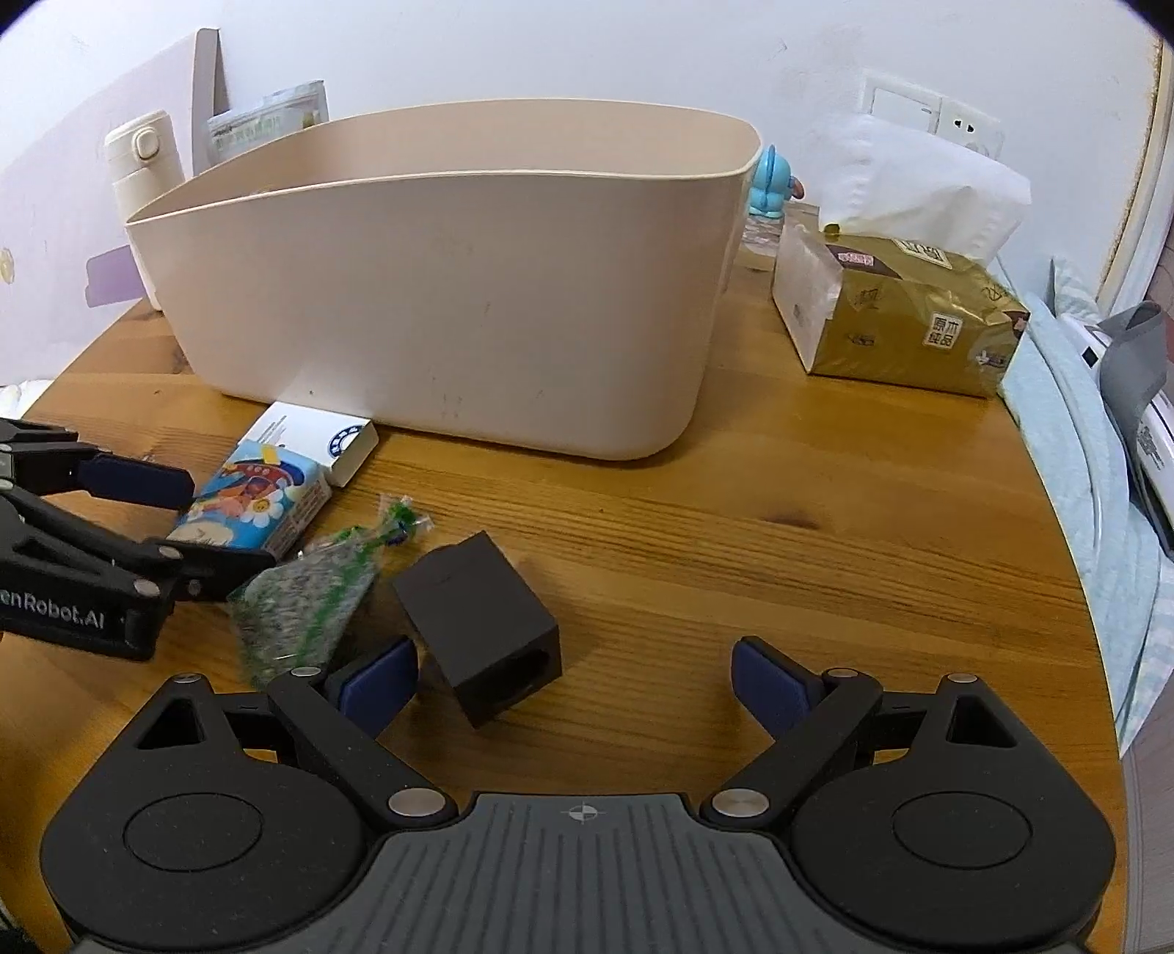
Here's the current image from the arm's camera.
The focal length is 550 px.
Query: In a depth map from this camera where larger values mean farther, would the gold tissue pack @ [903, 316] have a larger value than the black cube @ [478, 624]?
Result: Yes
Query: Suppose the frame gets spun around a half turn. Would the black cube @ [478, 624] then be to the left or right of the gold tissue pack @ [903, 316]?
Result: Right
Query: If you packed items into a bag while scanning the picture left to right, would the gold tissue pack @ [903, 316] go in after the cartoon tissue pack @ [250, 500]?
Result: Yes
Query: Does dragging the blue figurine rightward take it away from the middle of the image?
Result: Yes
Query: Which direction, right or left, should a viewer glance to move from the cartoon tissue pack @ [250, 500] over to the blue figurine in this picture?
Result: Right
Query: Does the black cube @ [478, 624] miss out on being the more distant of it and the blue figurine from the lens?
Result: Yes
